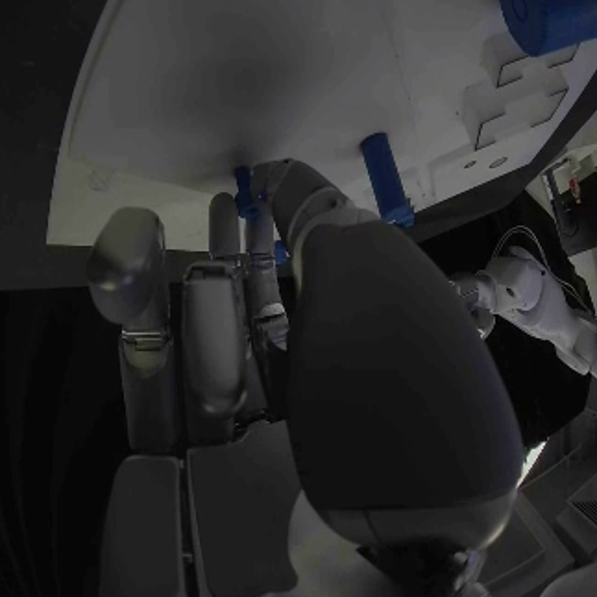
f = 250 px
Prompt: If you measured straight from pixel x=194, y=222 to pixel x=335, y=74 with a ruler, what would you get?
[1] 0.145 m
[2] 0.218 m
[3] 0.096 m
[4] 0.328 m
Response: [1]

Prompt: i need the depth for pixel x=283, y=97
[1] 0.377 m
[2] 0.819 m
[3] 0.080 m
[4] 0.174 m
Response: [3]

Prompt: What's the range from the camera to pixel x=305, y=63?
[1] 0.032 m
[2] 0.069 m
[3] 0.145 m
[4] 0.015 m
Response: [2]

